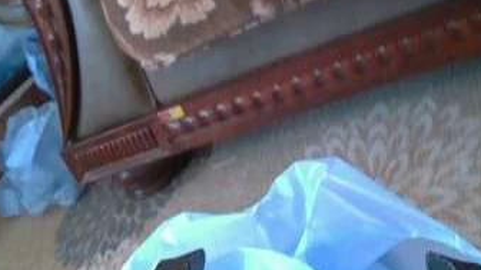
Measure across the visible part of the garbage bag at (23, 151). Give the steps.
Actual span ≈ 26.9 cm
Edges: (13, 114), (41, 212)
Span in pixels = √((41 - 13)² + (212 - 114)²) = 102 px
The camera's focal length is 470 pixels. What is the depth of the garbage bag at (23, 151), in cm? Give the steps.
Depth = focal length · actual span / span in pixels = 470 · 26.9 / 102 = 124.0 cm
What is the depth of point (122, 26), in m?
0.771
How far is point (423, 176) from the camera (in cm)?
75.8
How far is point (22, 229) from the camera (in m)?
1.231
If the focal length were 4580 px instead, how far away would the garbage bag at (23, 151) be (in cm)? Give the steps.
Depth = focal length · actual span / span in pixels = 4580 · 26.9 / 102 = 1207.9 cm
